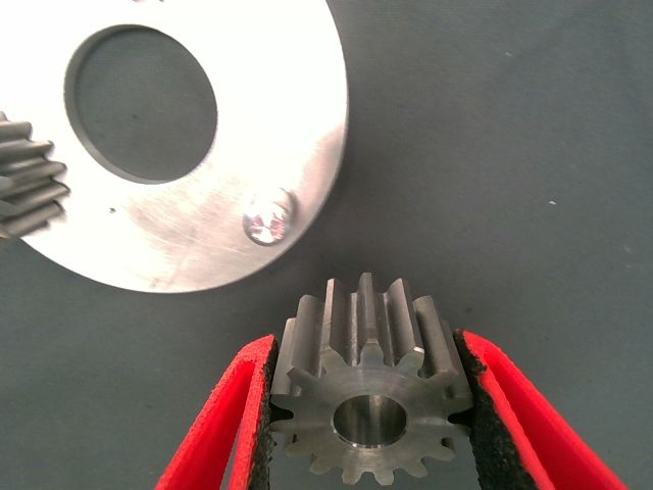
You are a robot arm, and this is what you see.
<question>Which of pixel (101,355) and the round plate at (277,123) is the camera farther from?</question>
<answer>Pixel (101,355)</answer>
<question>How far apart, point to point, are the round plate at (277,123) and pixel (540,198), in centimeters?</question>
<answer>Around 10.3 cm</answer>
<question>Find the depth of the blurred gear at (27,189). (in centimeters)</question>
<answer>Around 12.2 cm</answer>
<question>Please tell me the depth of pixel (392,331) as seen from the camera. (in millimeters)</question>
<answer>Around 83 mm</answer>
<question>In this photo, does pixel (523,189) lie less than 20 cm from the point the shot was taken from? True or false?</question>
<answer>True</answer>
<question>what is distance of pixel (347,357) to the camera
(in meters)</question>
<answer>Around 0.077 m</answer>
